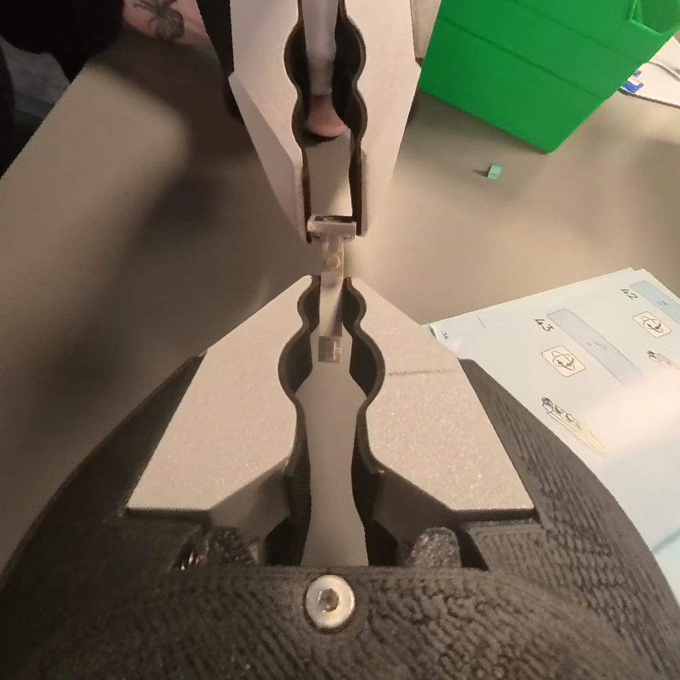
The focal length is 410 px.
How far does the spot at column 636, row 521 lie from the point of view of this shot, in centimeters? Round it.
17 centimeters
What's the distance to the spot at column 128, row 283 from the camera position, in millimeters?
179 millimeters
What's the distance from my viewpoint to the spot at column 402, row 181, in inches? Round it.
10 inches
